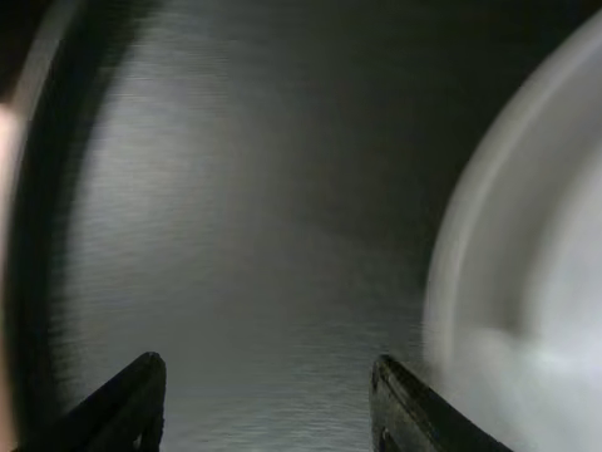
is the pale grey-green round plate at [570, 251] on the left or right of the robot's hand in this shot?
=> right
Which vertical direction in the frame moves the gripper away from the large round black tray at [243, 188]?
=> down
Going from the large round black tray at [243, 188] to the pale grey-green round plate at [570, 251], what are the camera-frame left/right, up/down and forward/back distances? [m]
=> right by 0.086 meters, down by 0.020 meters, back by 0.042 meters
